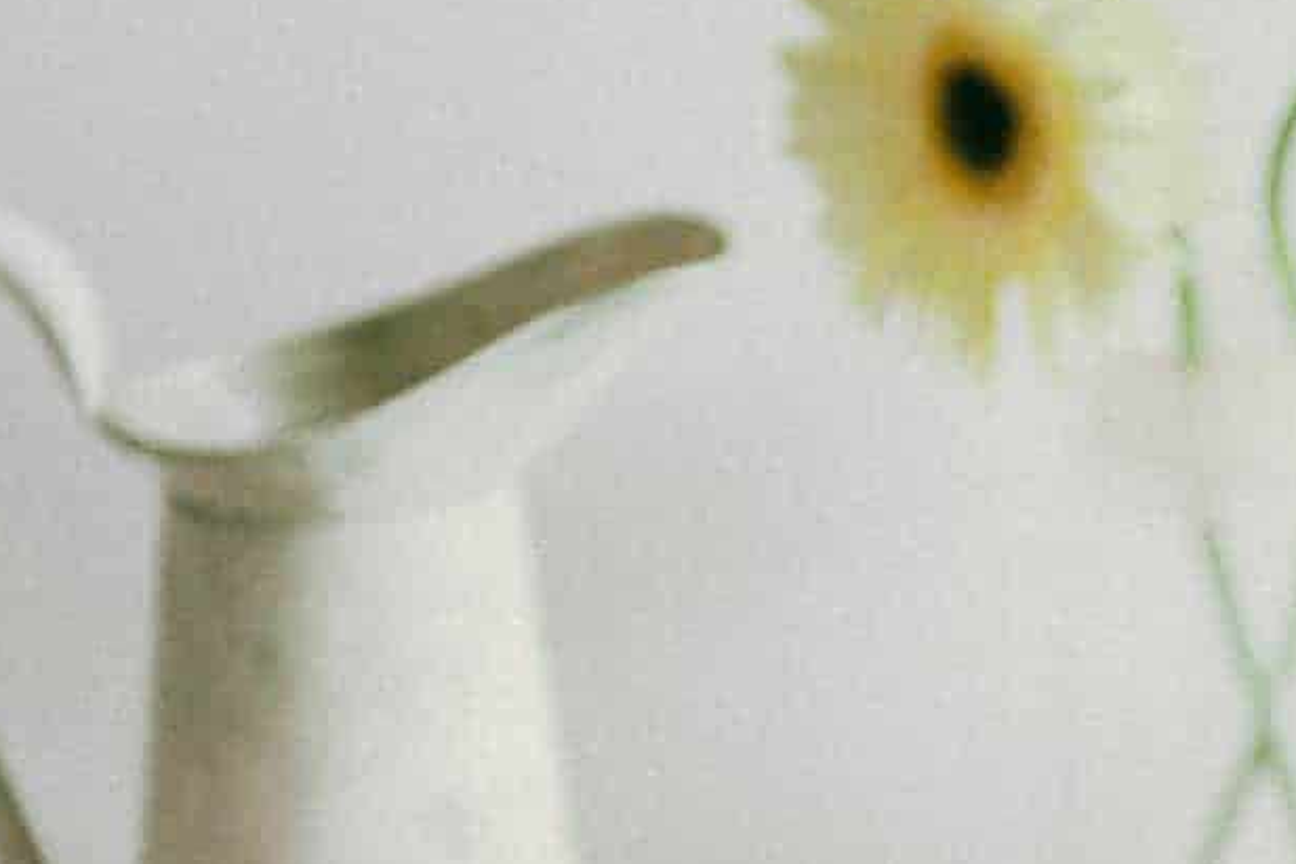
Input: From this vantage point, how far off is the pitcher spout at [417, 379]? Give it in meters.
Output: about 1.088 m
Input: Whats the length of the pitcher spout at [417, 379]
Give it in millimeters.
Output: about 108 mm
